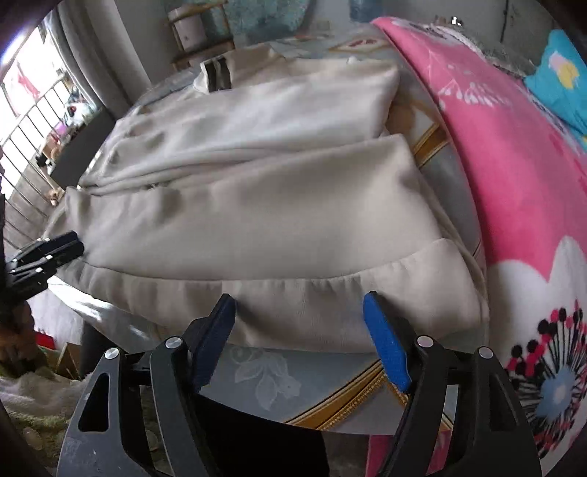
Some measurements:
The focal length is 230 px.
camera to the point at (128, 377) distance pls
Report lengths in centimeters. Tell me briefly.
Looking through the camera, the point at (128, 377) is about 5.5 centimetres away.
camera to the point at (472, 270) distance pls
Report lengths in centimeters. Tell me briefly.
Looking through the camera, the point at (472, 270) is about 10.4 centimetres away.
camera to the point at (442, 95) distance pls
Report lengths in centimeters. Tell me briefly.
Looking through the camera, the point at (442, 95) is about 21.7 centimetres away.
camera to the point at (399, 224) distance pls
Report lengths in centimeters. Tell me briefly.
Looking through the camera, the point at (399, 224) is about 11.8 centimetres away.
